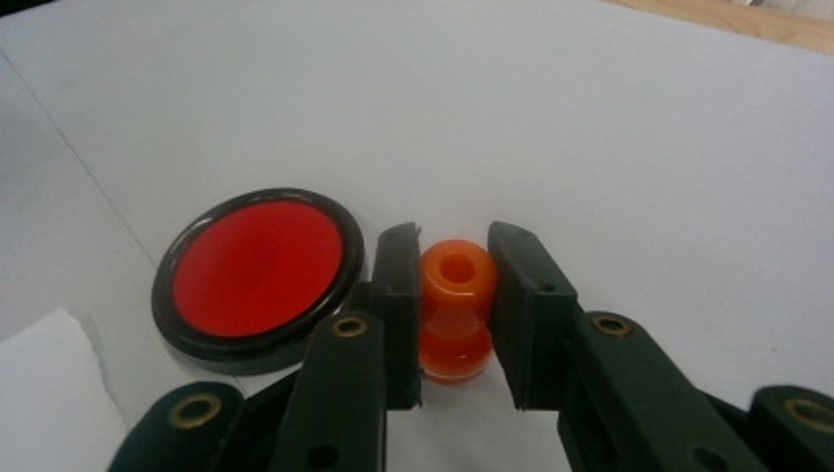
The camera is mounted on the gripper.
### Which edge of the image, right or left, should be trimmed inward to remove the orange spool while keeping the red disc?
right

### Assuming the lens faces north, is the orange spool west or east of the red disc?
east

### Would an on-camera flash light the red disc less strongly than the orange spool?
yes

